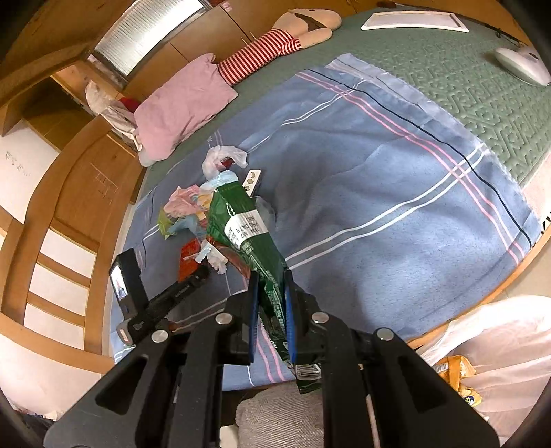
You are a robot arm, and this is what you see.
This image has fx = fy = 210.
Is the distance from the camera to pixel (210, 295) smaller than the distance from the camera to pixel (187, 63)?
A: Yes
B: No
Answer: A
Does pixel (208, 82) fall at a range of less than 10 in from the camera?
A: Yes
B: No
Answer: B
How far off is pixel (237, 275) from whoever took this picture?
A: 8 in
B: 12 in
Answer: B
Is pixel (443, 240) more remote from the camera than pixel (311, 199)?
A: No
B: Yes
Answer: A
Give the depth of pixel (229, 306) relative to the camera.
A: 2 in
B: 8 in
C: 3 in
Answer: C
